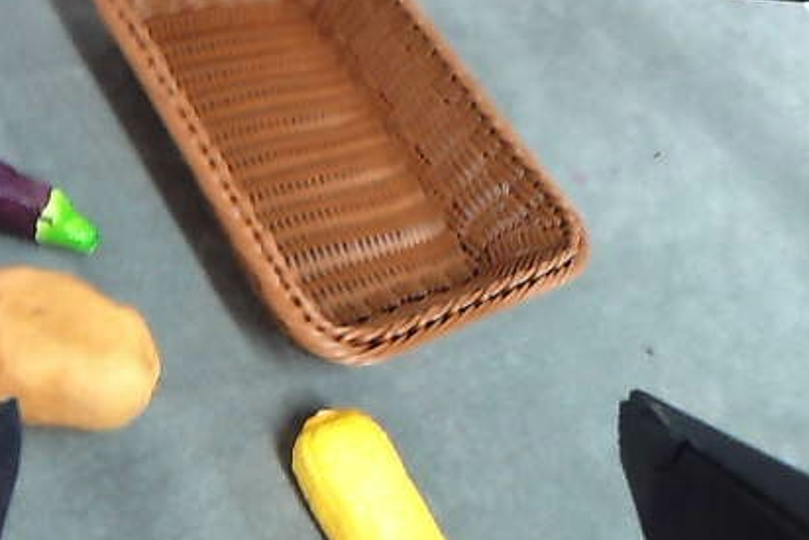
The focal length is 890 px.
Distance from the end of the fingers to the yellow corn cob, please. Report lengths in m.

0.254 m.

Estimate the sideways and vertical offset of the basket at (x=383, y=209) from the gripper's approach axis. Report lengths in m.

0.036 m to the right, 0.093 m down.

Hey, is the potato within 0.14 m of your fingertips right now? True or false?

False.

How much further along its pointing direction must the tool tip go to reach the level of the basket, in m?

0.386 m.

